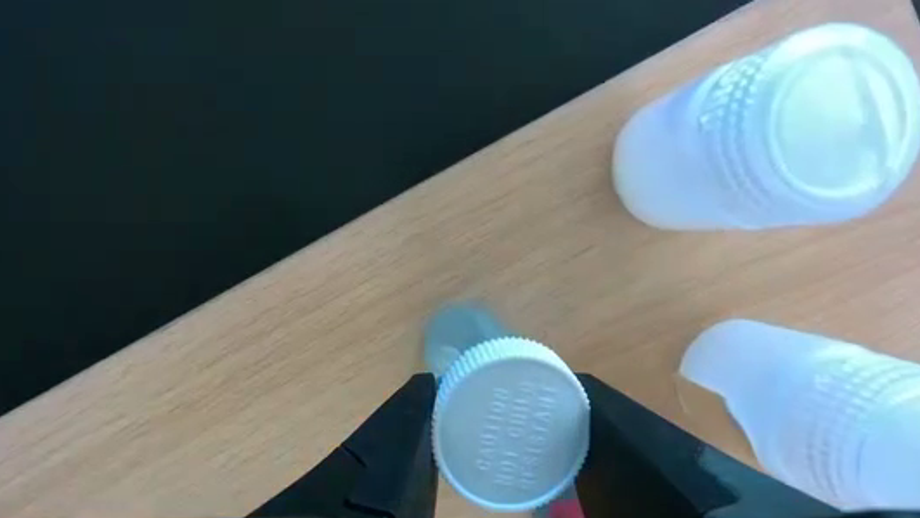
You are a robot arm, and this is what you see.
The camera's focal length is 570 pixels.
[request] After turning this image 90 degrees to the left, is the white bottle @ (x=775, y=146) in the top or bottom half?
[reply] top
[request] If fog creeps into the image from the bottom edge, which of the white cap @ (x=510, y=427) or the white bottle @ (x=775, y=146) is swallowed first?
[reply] the white cap
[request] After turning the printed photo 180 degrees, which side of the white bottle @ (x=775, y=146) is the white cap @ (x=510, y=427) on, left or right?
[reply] right
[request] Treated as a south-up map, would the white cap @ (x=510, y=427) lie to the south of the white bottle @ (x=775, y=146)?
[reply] no
